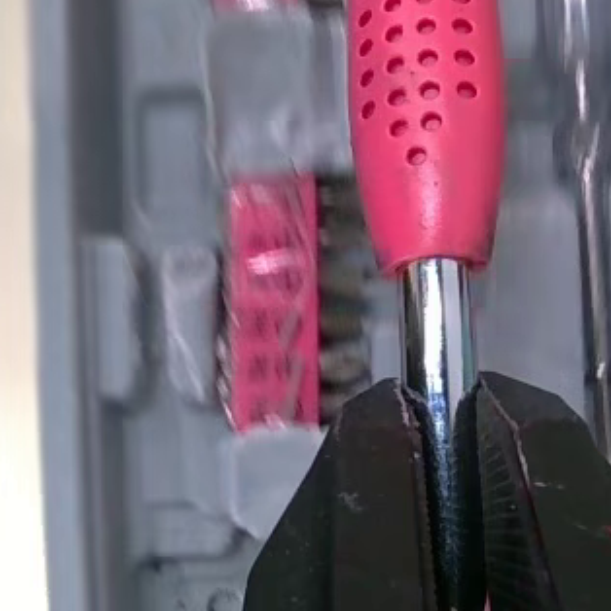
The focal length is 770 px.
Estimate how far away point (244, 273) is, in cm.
14.1
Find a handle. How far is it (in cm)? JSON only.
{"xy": [425, 32], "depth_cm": 11.2}
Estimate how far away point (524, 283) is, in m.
0.140
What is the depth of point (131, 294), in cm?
14.6
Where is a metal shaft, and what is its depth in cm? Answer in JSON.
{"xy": [438, 343], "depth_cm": 9.9}
